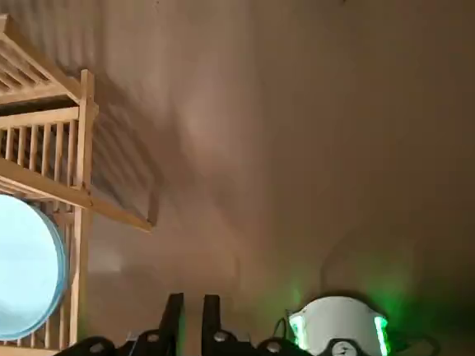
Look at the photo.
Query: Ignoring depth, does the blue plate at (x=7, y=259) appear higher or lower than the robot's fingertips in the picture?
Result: Higher.
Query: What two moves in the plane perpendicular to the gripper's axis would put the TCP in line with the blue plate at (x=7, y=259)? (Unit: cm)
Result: Left: 27.9 centimetres, down: 6.3 centimetres.
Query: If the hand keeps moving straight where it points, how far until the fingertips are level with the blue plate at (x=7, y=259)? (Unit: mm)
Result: ~280 millimetres.
